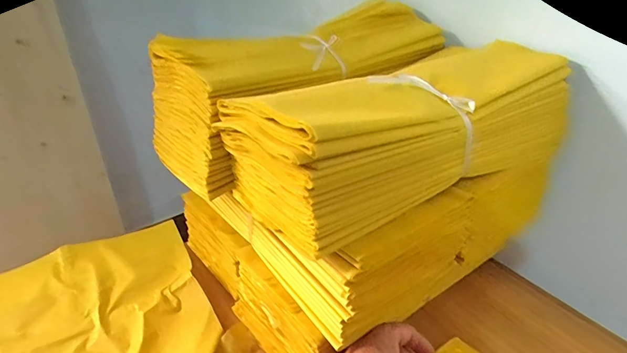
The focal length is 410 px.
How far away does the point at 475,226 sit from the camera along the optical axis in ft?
1.323

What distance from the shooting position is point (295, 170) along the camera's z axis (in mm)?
272

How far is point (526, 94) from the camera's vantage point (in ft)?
1.265

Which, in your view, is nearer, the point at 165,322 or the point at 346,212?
the point at 346,212

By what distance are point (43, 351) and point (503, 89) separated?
20.40 inches

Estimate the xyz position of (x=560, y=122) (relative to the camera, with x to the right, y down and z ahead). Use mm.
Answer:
(258, -57, 430)

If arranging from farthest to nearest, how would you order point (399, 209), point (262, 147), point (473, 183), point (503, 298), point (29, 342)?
point (503, 298)
point (29, 342)
point (473, 183)
point (399, 209)
point (262, 147)

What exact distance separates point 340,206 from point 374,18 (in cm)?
30.2

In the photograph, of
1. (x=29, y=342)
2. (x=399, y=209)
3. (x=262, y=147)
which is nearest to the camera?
(x=262, y=147)

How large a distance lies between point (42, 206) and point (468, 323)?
1049mm

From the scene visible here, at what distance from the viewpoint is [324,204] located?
282mm

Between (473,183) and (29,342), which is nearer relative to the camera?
(473,183)

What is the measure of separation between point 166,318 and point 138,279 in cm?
8.6

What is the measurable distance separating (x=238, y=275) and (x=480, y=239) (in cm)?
26.2

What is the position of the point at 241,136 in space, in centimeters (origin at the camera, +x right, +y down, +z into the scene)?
(-5.7, -3.2, 33.0)

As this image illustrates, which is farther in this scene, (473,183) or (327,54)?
(327,54)

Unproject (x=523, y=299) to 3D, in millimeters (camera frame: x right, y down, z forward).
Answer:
(245, 143, 481)

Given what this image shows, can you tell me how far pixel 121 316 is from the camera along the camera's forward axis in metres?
0.457

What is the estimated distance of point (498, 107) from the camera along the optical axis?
14.37 inches

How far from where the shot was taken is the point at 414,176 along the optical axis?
0.325m

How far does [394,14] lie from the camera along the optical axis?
19.92 inches

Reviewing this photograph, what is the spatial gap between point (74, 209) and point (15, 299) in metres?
0.655

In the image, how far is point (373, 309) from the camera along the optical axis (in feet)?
1.109
